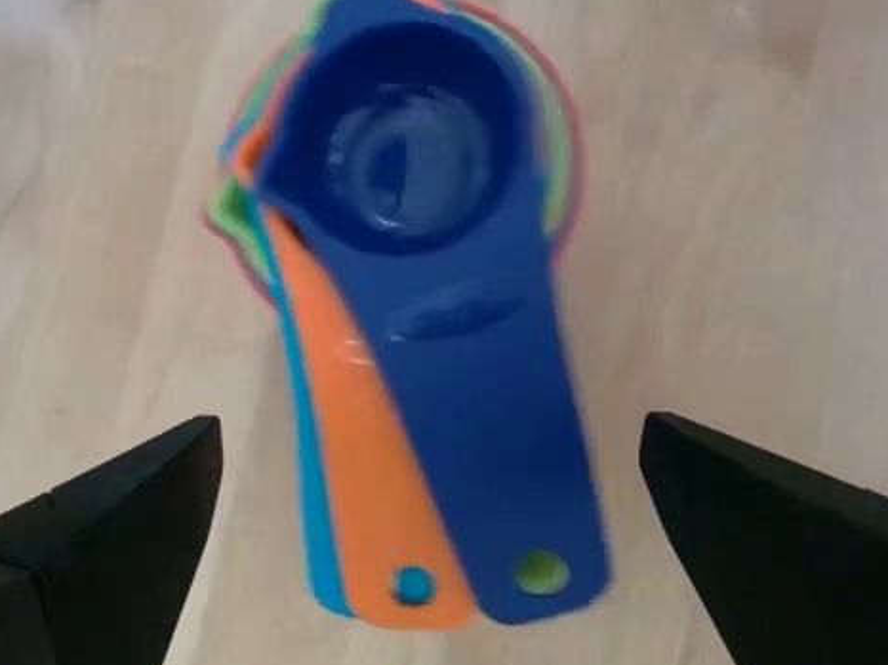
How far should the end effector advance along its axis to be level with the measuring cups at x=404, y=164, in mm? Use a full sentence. Measured along the approach axis, the fingertips are short of the measuring cups at x=404, y=164 by 39 millimeters.
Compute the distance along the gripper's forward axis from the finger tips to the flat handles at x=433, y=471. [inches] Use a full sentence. Ignoring sideways offset, the flat handles at x=433, y=471 is ahead of the fingertips along the tool axis by 0.3 inches.
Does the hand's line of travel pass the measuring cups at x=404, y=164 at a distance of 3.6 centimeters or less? no
